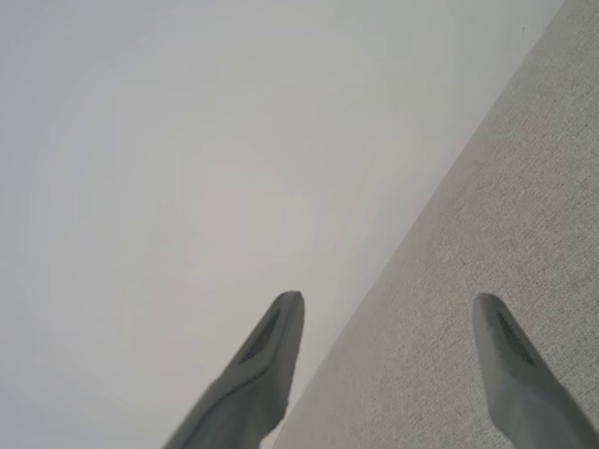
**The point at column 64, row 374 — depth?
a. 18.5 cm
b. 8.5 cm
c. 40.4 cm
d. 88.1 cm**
d. 88.1 cm

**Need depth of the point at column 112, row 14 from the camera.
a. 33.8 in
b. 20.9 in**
b. 20.9 in

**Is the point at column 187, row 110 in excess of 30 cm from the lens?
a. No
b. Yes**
b. Yes

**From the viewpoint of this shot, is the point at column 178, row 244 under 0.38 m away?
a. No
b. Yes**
a. No

